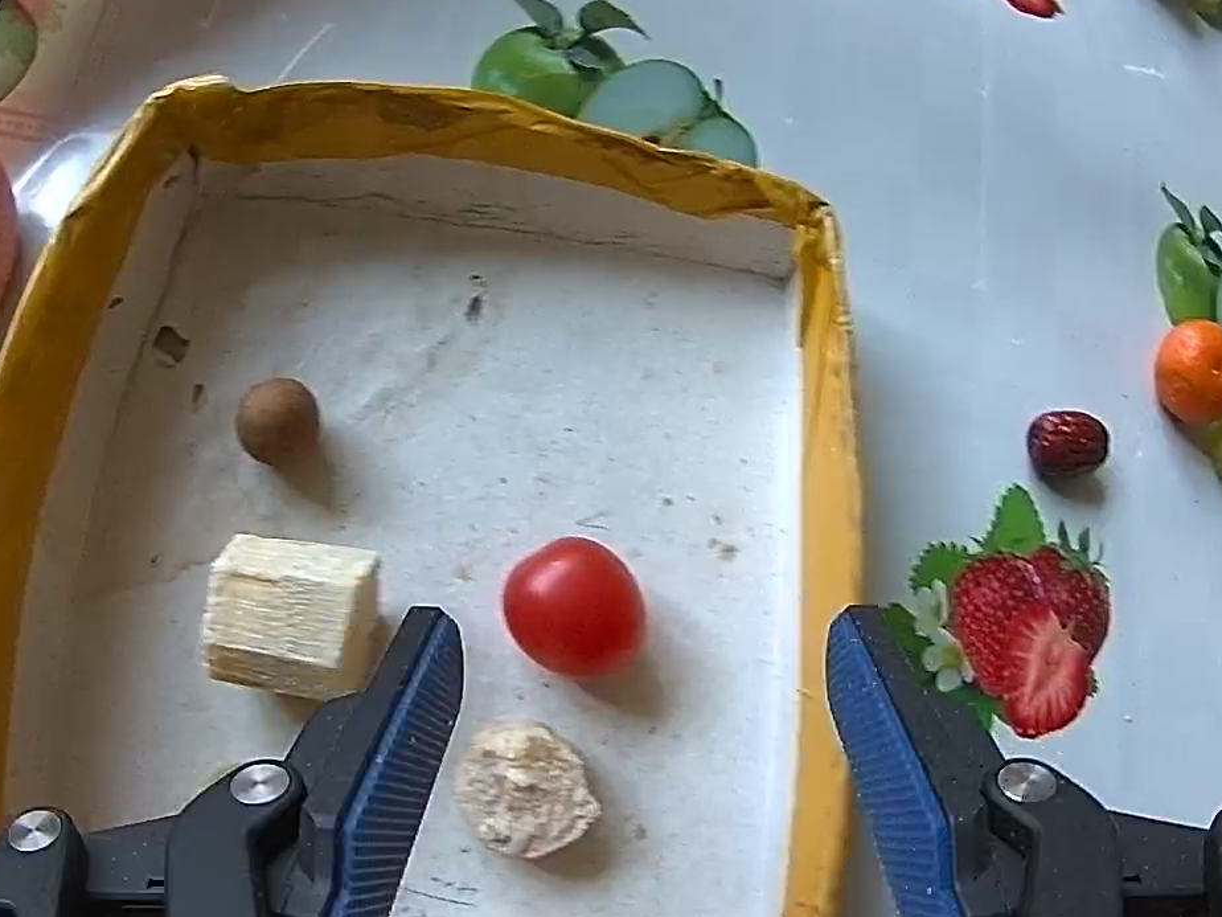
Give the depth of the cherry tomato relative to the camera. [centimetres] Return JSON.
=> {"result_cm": 16.7}
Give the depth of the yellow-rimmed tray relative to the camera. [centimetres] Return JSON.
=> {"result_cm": 18.8}
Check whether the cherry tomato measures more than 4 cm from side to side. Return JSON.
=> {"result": false}
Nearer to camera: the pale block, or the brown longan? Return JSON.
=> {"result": "pale block"}
